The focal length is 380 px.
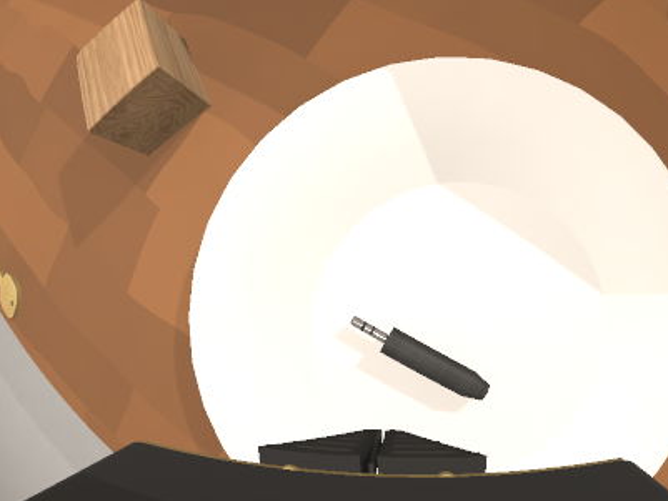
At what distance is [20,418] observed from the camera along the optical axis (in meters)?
1.194

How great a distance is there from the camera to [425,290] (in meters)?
0.133

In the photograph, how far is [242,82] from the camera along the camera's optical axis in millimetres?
158

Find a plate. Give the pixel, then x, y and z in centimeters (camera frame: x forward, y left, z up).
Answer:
(458, 262), at (13.1, -4.4, -0.4)

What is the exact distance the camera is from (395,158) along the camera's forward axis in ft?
0.435

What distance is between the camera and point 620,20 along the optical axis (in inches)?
4.76

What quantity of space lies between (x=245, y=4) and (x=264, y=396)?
0.178 m

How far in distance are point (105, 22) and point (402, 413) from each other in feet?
0.900

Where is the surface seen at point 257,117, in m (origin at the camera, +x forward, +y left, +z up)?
(0.155, 0.034, 0.056)

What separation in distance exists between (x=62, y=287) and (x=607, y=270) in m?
0.264

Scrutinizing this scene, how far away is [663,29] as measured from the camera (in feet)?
0.377

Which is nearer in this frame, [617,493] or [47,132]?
[617,493]

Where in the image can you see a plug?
[427, 362]

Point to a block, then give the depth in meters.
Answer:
[139, 80], 0.122 meters

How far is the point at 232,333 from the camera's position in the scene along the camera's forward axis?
137 mm

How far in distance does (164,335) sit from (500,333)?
0.143m

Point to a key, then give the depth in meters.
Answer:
[7,290], 0.191 meters

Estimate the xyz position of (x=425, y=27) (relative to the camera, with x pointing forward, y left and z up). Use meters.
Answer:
(0.141, -0.034, 0.096)

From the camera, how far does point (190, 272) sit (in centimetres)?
15.9
